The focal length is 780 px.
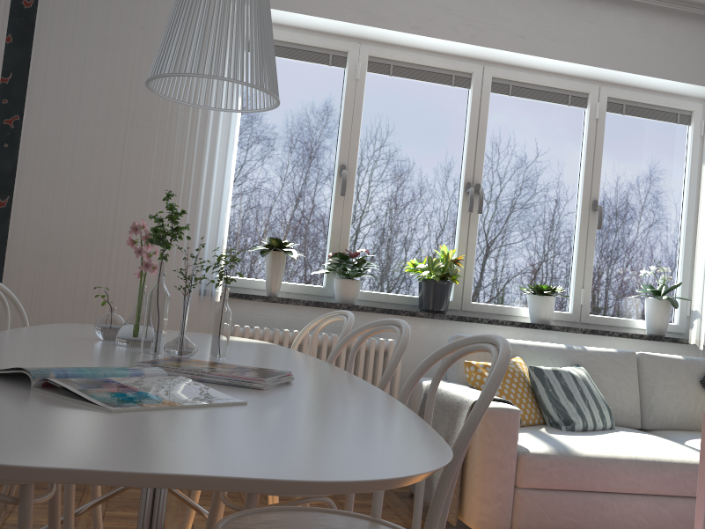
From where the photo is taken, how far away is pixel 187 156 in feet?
12.8

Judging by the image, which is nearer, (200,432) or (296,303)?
(200,432)

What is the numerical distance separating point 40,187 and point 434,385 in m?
2.77

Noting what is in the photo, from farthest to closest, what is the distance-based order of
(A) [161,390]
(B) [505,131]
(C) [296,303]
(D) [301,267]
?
1. (B) [505,131]
2. (D) [301,267]
3. (C) [296,303]
4. (A) [161,390]

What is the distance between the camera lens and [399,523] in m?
3.48

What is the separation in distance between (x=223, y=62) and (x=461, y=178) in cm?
316

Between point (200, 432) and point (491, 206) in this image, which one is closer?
point (200, 432)

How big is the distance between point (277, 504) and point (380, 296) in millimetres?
2615

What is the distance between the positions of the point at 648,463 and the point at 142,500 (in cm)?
257

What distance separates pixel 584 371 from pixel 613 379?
256mm

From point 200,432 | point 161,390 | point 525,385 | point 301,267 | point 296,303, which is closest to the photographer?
point 200,432

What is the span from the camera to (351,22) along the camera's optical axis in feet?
13.8

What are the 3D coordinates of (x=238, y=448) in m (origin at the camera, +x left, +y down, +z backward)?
(0.13, 0.21, -0.91)

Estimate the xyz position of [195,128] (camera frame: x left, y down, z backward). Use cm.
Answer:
(79, -69, -393)

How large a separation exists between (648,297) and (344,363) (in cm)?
212

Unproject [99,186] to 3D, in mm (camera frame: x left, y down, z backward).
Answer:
(1250, -386, -3817)

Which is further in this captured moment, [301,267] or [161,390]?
[301,267]

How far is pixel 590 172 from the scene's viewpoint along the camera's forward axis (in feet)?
15.6

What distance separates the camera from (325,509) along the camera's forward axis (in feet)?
5.41

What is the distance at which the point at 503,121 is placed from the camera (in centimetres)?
467

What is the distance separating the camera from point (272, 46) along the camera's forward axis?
1.68 m

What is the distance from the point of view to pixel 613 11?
457 centimetres

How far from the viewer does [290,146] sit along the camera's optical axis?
14.3 ft
